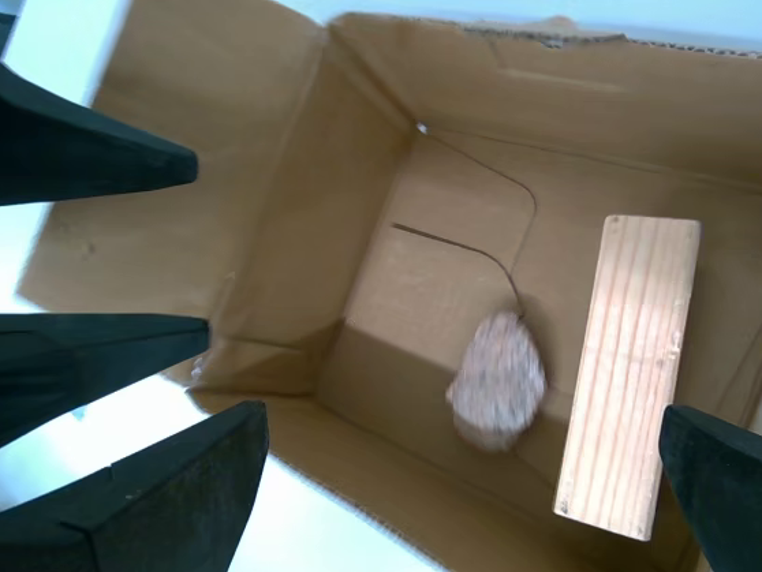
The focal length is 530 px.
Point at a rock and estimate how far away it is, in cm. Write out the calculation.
Position in the image: (496, 391)
Opposite edges: (473, 443), (525, 328)
Span in pixels = sqrt((525 - 473)**2 + (443 - 328)**2) = 126 px
Real span ~ 7.0 cm
Depth = focal length * real span / span in pixels = 530 * 7.0 / 126 = 29.4 cm
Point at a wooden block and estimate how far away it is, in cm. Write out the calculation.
Position in the image: (611, 468)
Opposite edges: (601, 527), (652, 219)
Span in pixels = sqrt((652 - 601)**2 + (527 - 219)**2) = 312 px
Real span ~ 12.4 cm
Depth = focal length * real span / span in pixels = 530 * 12.4 / 312 = 21.1 cm
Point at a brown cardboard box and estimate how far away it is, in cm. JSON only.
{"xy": [344, 316], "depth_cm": 34.9}
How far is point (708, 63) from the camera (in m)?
0.18
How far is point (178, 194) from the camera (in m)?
0.24
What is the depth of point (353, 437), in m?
0.31
